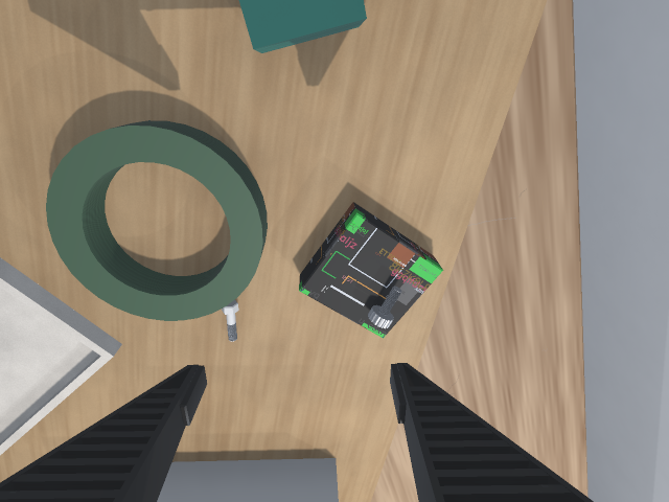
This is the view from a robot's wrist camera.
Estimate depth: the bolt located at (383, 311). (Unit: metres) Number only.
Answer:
0.223
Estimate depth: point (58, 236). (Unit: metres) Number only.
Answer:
0.202
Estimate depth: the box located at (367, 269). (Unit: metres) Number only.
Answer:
0.222
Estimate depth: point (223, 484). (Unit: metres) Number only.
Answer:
0.293
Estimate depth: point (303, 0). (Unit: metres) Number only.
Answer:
0.159
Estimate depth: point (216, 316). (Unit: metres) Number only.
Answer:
0.255
